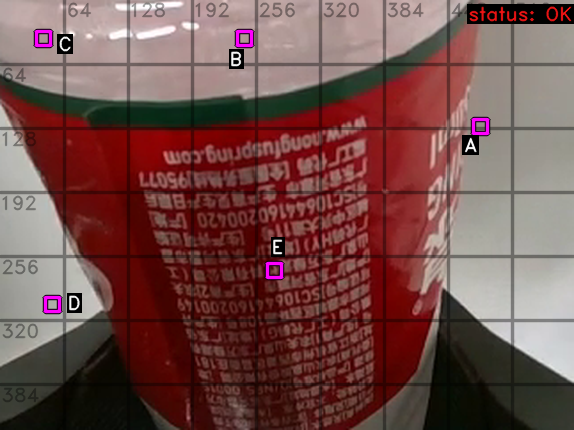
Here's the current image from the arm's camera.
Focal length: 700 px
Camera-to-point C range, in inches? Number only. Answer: 2.7
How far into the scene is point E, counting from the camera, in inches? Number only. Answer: 3.1
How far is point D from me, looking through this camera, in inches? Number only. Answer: 10.0
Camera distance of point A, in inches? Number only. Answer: 7.2
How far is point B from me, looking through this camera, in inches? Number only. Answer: 2.6
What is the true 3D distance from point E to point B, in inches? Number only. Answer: 1.0
